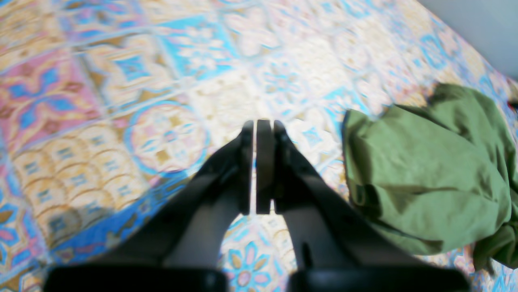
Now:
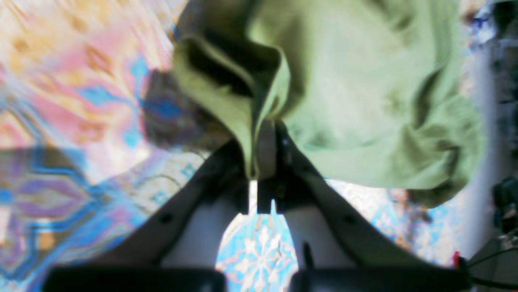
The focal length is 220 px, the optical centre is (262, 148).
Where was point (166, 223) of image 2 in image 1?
on the gripper
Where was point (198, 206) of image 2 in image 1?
on the gripper
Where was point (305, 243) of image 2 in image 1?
on the gripper
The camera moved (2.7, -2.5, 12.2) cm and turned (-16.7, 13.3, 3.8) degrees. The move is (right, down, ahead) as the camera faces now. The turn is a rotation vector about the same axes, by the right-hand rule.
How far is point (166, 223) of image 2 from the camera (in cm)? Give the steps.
In image 1: it moves with the camera, so can't triangulate
Depth ~ 6.1 cm
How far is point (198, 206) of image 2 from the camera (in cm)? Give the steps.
In image 1: it moves with the camera, so can't triangulate
Depth ~ 6.7 cm
